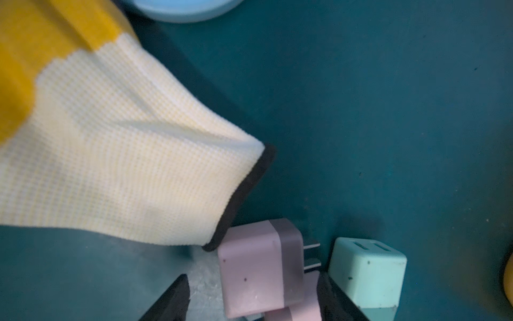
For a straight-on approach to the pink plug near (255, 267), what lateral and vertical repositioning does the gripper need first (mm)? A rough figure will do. Right 1 millimetre, up 6 millimetres
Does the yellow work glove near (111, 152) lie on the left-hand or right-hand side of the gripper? Left
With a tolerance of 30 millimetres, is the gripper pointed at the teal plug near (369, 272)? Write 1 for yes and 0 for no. 0
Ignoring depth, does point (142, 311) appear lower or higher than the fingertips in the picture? Lower
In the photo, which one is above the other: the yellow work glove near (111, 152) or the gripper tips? The yellow work glove near (111, 152)
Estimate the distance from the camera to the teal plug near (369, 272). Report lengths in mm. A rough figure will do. Approximately 109 millimetres
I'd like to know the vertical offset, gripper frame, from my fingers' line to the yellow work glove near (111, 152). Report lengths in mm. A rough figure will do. Up 63 millimetres
